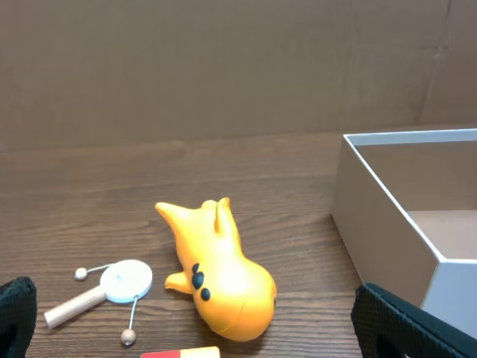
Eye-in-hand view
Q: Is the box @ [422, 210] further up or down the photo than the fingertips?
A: Up.
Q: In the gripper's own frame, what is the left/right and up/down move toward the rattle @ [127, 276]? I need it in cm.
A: Left: 6.8 cm, down: 14.9 cm.
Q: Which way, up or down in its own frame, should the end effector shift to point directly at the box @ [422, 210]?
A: Down.
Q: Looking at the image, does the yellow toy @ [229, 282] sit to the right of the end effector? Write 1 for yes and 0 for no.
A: 1
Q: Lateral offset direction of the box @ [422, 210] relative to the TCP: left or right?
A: Right.
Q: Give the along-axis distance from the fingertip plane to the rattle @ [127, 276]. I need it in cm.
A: About 16.9 cm.
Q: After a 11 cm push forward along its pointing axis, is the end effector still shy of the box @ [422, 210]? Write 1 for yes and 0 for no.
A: 1
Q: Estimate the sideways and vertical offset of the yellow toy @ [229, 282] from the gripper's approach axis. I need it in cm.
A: Right: 2.3 cm, down: 9.9 cm.
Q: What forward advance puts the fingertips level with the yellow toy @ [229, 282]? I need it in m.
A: About 0.108 m.
